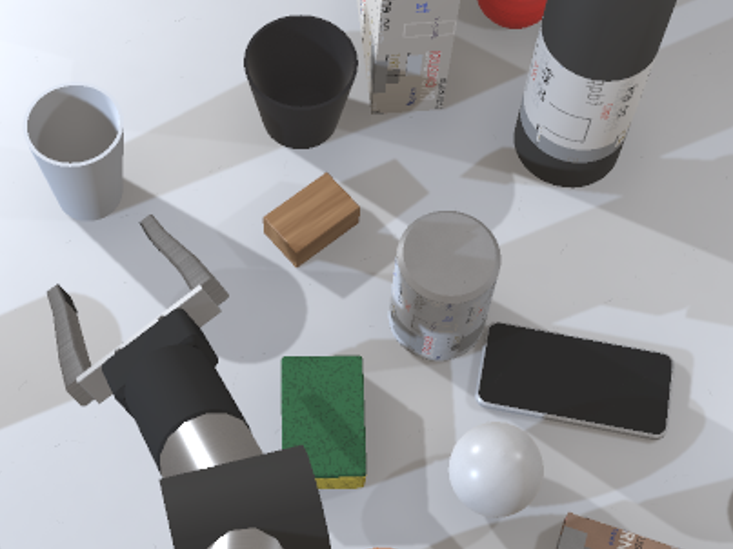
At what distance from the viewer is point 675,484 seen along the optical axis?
1.128 m

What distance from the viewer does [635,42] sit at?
3.468 ft

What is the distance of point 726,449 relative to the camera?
3.746 ft

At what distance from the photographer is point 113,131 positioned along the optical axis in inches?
45.78

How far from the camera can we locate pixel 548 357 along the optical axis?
116.0 centimetres

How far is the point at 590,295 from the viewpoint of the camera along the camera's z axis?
3.916ft

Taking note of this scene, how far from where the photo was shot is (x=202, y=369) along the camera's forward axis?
91.4cm

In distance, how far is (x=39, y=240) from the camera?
119.3 centimetres
